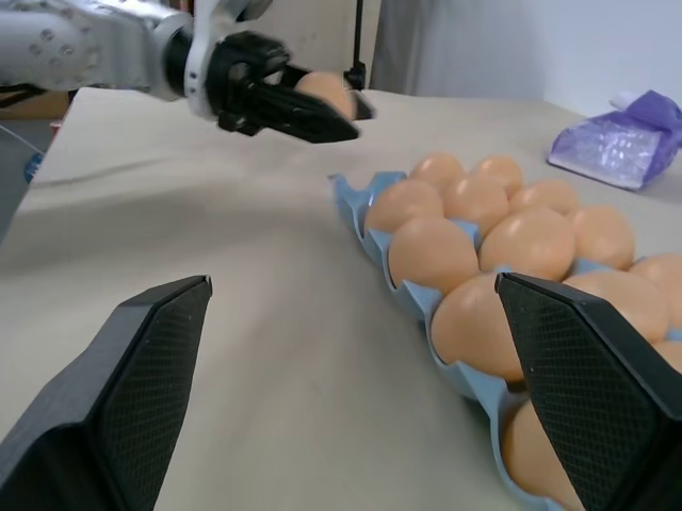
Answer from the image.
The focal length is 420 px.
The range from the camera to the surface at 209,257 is 252 mm.
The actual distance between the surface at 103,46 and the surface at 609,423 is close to 315 mm.
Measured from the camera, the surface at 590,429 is 68 mm away.
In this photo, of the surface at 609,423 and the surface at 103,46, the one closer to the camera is the surface at 609,423.
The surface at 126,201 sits 301 mm from the camera.
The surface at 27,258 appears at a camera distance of 234 mm.
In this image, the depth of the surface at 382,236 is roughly 224 mm.
